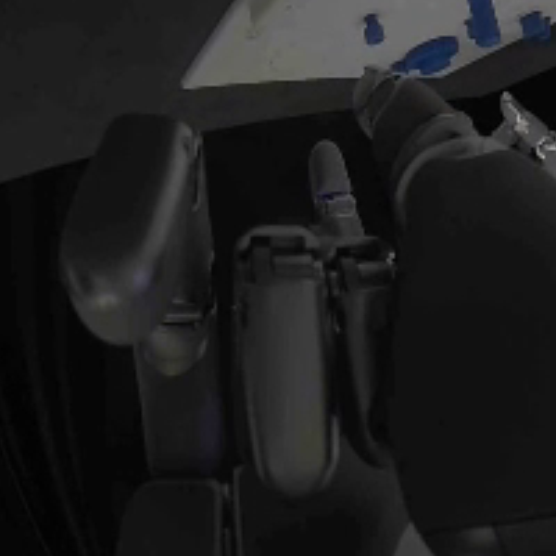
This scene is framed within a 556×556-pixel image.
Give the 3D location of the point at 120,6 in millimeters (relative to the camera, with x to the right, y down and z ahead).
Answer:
(-96, -111, 186)

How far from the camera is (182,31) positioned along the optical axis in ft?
0.75

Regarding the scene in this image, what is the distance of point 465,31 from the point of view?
0.32 m

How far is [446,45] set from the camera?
1.054 feet

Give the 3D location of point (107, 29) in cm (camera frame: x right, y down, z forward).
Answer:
(-11.1, -10.9, 20.2)

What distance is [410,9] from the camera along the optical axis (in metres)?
0.22

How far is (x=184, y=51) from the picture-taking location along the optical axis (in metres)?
0.26

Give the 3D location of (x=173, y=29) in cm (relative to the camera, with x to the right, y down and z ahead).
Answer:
(-7.5, -12.1, 22.3)

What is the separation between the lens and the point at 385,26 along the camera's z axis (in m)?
0.24

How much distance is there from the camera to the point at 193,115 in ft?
1.25

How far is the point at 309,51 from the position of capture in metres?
0.29

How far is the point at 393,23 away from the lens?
0.780 feet
